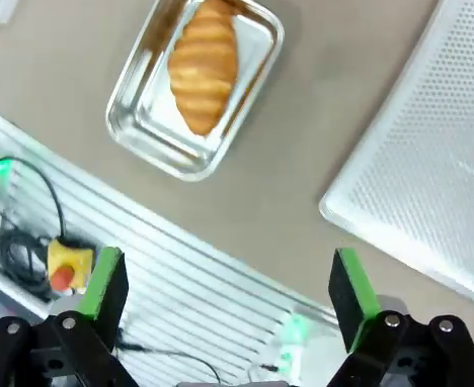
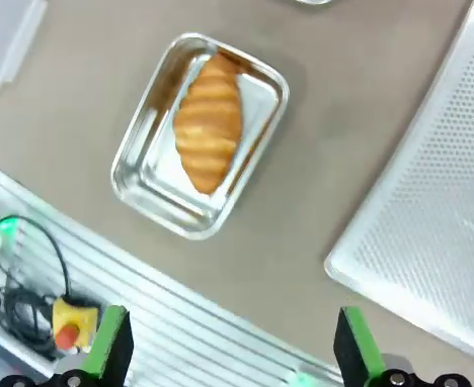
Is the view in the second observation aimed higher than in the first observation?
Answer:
Yes.
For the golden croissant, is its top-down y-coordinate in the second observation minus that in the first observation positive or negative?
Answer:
Positive.
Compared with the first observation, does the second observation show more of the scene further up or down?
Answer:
Up.
